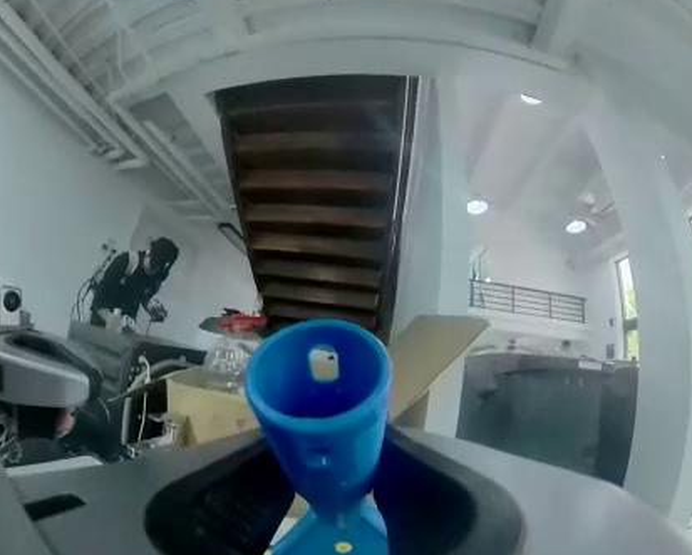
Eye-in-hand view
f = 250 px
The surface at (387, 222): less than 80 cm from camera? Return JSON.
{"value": false}
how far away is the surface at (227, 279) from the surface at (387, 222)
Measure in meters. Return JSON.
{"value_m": 2.970}
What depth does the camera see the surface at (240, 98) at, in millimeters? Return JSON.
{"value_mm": 1504}
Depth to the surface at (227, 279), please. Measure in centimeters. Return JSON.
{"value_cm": 380.5}
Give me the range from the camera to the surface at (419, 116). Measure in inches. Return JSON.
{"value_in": 62.8}
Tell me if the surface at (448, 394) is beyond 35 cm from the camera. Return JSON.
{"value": true}
